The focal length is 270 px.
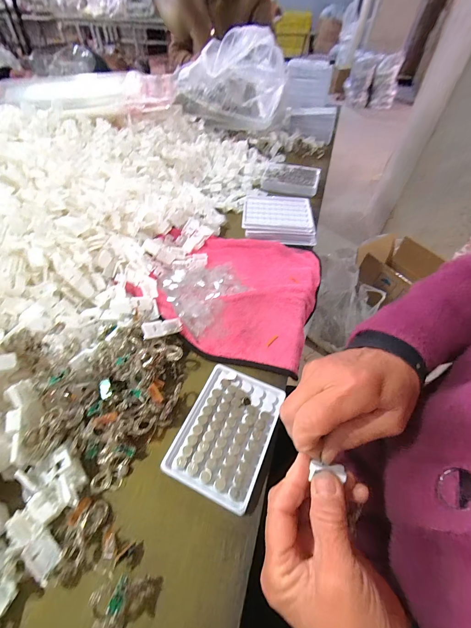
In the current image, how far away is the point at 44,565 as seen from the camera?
22.2 cm

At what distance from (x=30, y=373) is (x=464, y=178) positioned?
1726mm

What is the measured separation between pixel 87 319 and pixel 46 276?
0.078 metres

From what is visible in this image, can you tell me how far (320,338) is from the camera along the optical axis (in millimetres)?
1164

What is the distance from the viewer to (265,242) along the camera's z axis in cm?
50.7

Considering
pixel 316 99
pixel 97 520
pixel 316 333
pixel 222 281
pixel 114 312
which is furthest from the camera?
pixel 316 333

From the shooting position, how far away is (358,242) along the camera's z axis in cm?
168.9

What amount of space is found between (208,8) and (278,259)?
111.6 centimetres

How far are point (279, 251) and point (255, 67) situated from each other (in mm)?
441

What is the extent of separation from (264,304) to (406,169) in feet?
6.062

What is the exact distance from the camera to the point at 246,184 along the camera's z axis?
0.644 metres

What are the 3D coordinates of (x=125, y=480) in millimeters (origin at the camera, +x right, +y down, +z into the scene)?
(-113, 171, 275)

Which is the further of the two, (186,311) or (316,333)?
(316,333)

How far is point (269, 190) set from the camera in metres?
0.638

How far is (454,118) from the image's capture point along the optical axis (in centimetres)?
127.4

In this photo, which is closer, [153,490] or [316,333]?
[153,490]

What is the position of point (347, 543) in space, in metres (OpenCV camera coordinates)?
(0.073, 0.150, 0.174)

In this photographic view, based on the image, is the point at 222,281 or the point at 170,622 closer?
the point at 170,622

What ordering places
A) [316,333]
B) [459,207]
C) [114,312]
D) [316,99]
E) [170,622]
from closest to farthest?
[170,622] → [114,312] → [316,99] → [316,333] → [459,207]

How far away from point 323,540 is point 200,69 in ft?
2.889

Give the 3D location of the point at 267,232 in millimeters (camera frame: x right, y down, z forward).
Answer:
(61, -153, 499)

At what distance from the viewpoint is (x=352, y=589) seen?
0.513 feet

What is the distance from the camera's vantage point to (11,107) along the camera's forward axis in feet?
1.625
